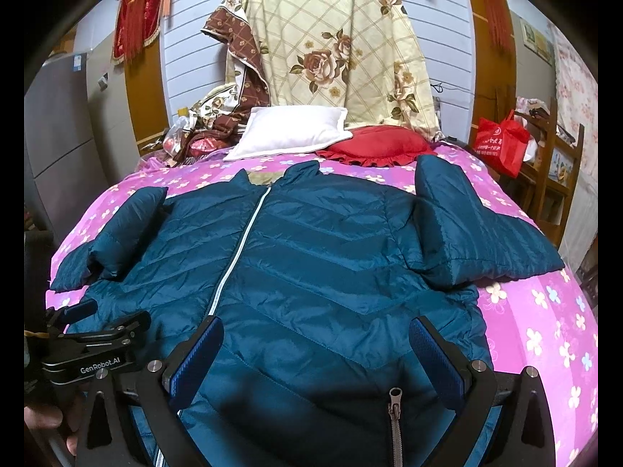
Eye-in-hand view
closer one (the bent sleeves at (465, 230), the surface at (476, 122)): the bent sleeves at (465, 230)
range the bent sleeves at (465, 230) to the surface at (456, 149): 77.1 cm
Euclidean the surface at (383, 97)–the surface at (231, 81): 73.4 cm
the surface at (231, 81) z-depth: 77.2 cm
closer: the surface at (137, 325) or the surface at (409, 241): the surface at (137, 325)
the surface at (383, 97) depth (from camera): 81.0 cm
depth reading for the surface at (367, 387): 14.6 cm
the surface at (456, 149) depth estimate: 70.7 cm
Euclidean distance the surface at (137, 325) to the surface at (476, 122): 152.5 cm
